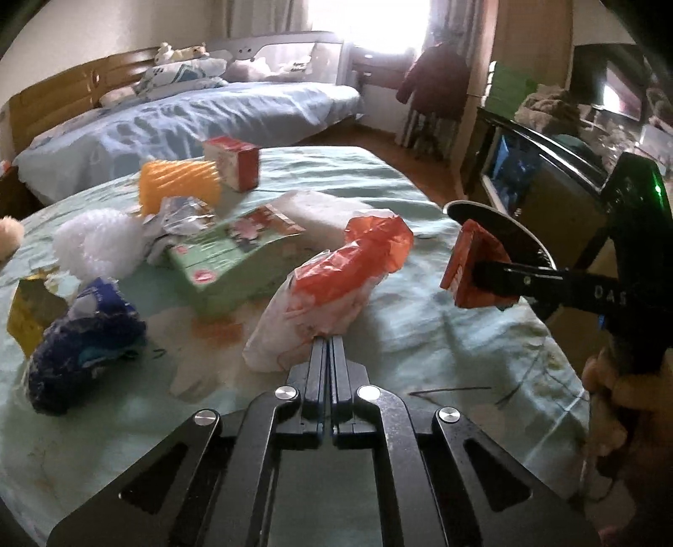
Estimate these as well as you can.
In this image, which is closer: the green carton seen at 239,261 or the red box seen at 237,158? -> green carton
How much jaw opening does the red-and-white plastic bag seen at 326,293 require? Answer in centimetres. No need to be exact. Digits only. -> 4
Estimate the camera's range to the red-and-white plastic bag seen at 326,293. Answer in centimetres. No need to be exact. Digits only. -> 13
